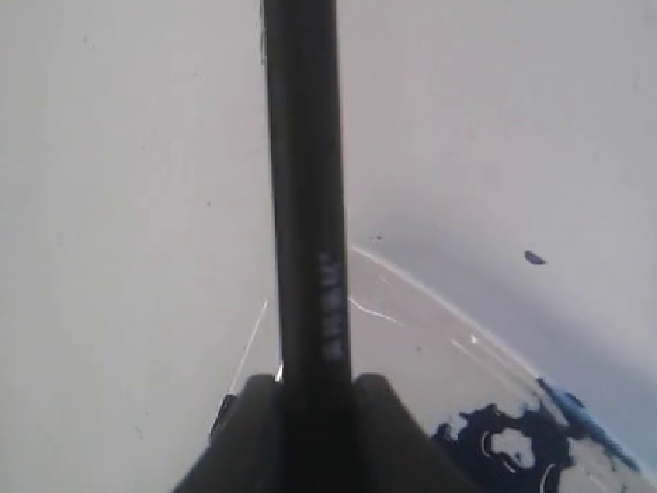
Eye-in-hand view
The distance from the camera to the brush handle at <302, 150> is 96 mm.
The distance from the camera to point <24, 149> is 537 mm.
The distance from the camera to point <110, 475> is 393 mm.
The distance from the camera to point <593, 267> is 178 mm.
